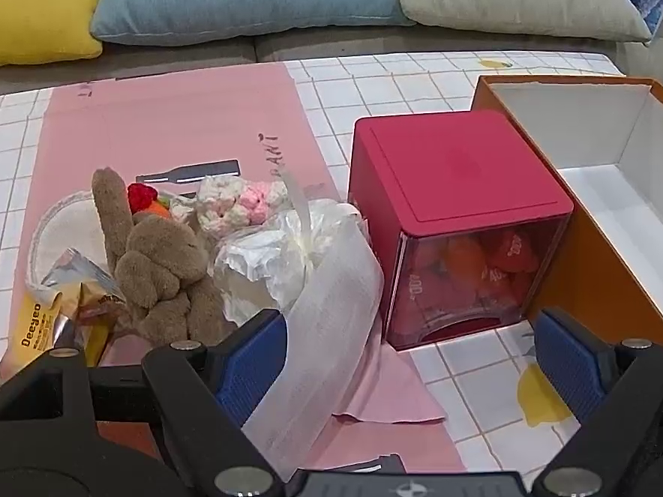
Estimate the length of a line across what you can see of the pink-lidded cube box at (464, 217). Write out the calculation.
Real size ~ 16.3 cm
Opposite edges: (440, 112), (490, 328)
Apparent size = sqrt((490 - 440)**2 + (328 - 112)**2) = 222 px
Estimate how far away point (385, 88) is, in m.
0.65
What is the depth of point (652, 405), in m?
0.07
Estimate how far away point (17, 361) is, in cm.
27.5
